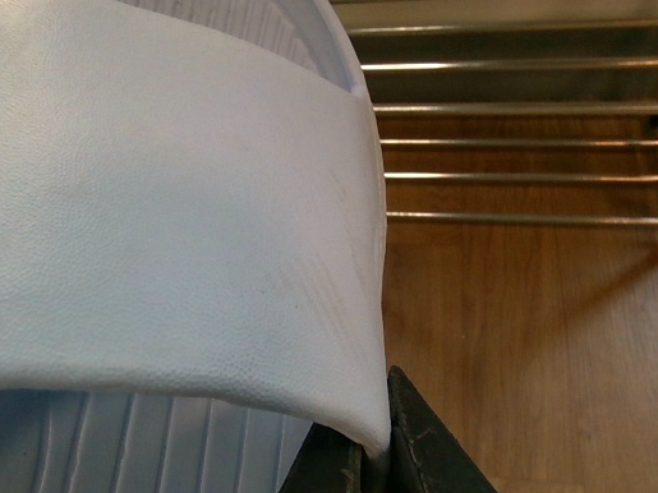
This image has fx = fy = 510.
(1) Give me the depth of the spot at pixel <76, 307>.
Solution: 60 millimeters
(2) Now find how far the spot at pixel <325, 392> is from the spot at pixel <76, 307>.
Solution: 34 millimeters
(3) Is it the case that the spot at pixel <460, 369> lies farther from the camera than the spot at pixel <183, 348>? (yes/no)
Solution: Yes
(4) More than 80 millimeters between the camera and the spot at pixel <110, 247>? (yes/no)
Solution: No
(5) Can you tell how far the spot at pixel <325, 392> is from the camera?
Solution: 70 millimeters
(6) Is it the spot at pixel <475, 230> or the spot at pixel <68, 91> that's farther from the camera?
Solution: The spot at pixel <475, 230>
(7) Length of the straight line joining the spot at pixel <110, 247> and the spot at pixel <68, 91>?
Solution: 31 millimeters
